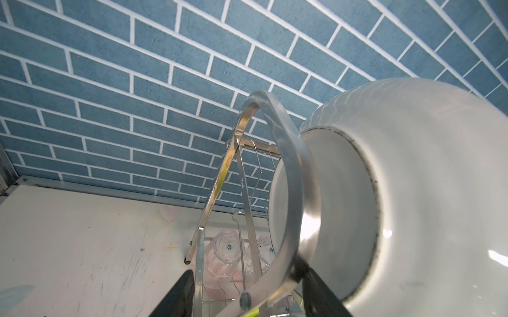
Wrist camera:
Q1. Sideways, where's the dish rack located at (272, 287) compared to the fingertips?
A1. Right by 1.4 centimeters.

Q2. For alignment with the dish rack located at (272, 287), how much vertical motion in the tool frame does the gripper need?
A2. Down by 0.7 centimeters.

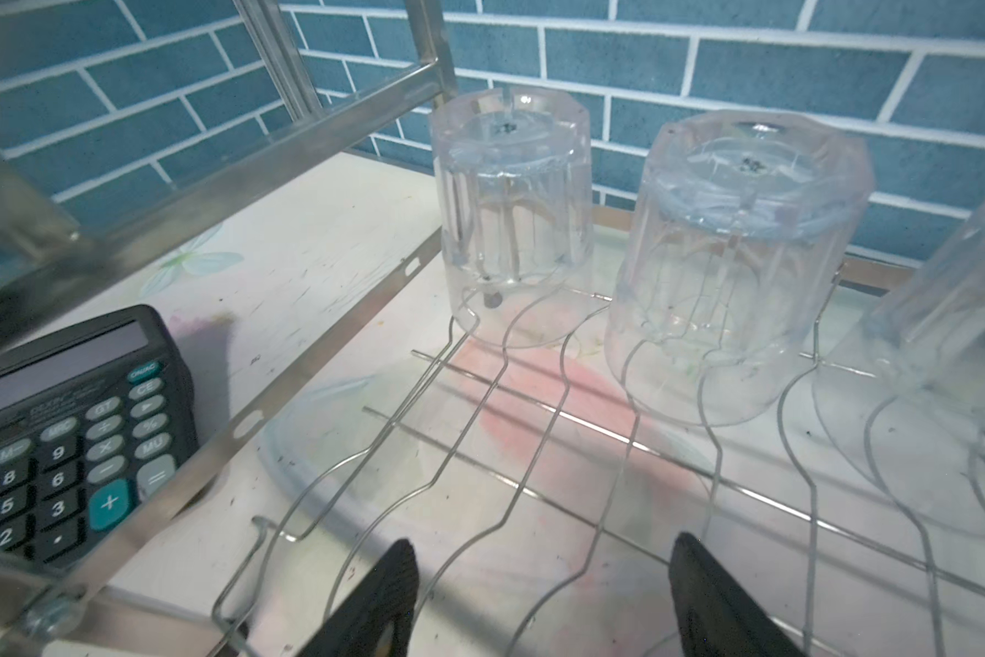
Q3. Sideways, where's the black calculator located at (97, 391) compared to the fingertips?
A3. Left by 24.6 centimeters.

